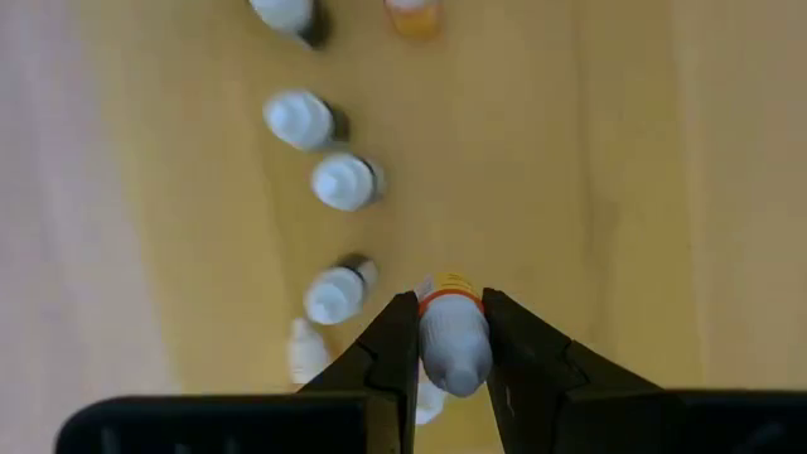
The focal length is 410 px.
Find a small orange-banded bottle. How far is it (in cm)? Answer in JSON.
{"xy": [424, 23], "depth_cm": 14.7}
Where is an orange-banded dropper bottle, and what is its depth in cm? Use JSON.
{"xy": [455, 344], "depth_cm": 8.2}
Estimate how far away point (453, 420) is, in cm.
18.0
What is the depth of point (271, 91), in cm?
16.4
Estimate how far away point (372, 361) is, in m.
0.068
